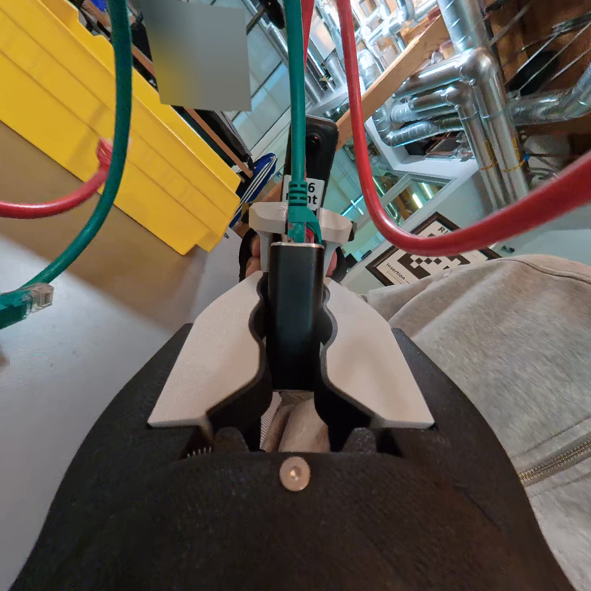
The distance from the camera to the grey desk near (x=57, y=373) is 131mm.
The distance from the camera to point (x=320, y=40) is 4108mm.
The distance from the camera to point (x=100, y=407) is 135mm.
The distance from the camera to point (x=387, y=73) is 2417mm.
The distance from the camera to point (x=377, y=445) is 65mm.
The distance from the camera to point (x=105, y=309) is 179mm.
